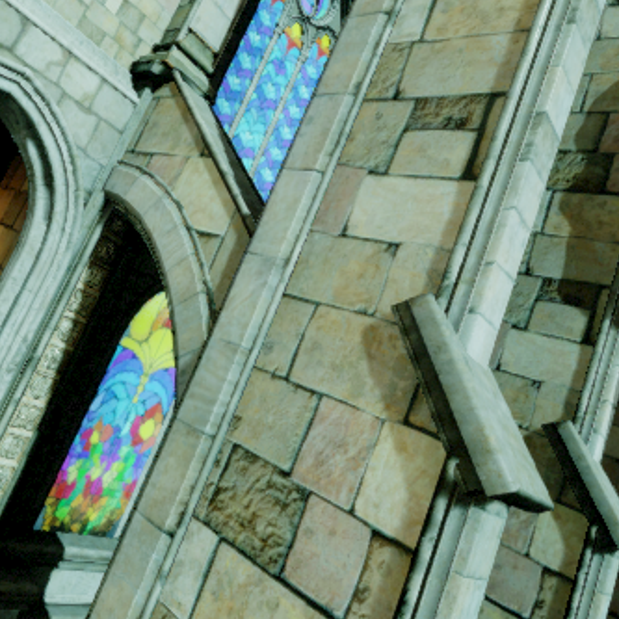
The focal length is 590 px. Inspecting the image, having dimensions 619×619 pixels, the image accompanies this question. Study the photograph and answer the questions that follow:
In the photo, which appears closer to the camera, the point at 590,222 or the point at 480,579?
the point at 480,579

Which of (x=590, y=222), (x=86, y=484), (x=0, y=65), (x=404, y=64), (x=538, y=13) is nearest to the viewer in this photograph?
(x=538, y=13)

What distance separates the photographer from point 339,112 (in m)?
5.65

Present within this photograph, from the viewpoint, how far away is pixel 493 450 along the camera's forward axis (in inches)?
155

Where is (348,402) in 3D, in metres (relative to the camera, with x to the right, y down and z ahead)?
(0.26, 0.67, 4.67)

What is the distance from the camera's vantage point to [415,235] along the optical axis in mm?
4848

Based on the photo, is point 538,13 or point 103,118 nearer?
point 538,13

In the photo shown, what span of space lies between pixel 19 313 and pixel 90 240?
4.18ft

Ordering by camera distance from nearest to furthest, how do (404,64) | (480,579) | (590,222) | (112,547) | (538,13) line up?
(480,579)
(538,13)
(404,64)
(590,222)
(112,547)

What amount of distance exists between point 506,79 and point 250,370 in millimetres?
3210

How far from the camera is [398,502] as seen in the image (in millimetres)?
4245

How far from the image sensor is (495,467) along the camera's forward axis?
3882 mm

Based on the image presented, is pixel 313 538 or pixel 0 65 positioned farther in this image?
pixel 0 65

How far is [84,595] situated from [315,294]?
7019 millimetres

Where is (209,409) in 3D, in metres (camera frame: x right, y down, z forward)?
(-0.90, 0.85, 5.25)

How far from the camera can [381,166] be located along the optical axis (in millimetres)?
5253

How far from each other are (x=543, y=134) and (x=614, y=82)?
5.32 m

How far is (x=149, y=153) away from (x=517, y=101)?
4.55 meters

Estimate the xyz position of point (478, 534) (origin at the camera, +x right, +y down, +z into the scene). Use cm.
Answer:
(101, 135, 408)

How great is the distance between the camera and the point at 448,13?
17.9ft

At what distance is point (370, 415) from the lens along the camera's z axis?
14.9 feet

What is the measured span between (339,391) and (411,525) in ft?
3.41

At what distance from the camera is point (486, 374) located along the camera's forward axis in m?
4.72
